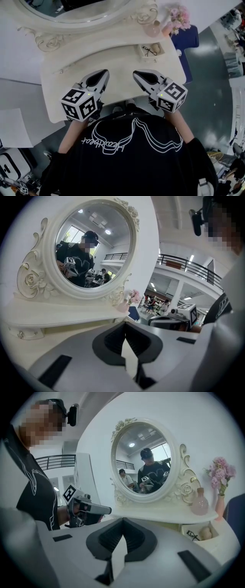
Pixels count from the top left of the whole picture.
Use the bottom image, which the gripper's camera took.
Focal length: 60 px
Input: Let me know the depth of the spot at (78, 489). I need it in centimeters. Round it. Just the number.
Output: 17
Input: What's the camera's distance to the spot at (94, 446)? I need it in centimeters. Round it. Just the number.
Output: 77
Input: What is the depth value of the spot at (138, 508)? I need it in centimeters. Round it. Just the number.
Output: 44
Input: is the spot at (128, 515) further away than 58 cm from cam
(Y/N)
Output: N
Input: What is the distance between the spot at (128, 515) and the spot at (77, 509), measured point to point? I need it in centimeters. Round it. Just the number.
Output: 30
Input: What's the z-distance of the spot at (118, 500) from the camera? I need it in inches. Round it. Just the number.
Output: 22
